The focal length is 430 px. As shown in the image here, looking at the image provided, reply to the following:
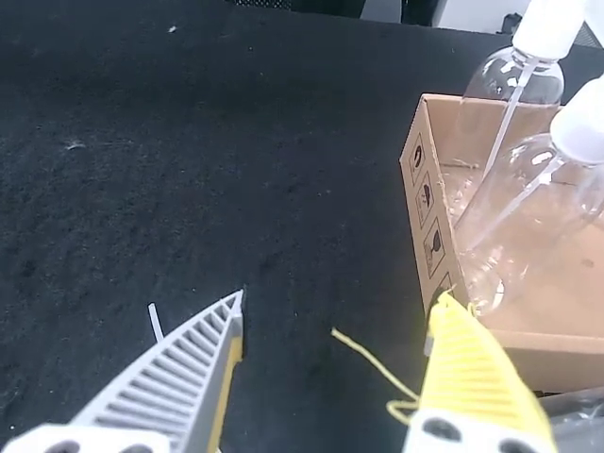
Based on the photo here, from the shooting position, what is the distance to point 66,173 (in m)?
0.259

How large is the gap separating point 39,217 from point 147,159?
6.9 centimetres

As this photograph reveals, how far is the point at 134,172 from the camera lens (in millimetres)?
263

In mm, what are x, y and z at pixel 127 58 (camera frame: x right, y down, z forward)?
(-125, -126, 331)

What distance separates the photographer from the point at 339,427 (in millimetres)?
186

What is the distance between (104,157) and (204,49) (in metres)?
0.132

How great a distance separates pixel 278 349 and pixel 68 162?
17.3 cm

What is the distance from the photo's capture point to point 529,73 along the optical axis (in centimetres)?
19.2

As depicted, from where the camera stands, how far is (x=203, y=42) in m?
0.350

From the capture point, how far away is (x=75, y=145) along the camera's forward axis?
0.895 ft

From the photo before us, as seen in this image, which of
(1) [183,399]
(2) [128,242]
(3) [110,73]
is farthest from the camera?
(3) [110,73]

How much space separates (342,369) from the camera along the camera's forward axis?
20.1cm

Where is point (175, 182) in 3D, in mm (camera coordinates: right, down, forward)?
(-70, -24, 260)

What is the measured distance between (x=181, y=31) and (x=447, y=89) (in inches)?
8.70

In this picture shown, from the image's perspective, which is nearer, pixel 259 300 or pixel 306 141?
pixel 259 300

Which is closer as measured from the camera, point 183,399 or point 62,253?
point 183,399

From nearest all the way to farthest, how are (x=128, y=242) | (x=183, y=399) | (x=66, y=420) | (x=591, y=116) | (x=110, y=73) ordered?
(x=183, y=399), (x=591, y=116), (x=66, y=420), (x=128, y=242), (x=110, y=73)

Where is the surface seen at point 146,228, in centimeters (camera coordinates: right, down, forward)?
(-8.0, 0.4, 24.0)

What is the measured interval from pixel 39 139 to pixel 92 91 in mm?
54

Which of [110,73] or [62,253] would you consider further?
[110,73]

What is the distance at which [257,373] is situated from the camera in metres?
0.197

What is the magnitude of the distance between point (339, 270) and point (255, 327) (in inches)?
2.16

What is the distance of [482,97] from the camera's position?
0.218 meters
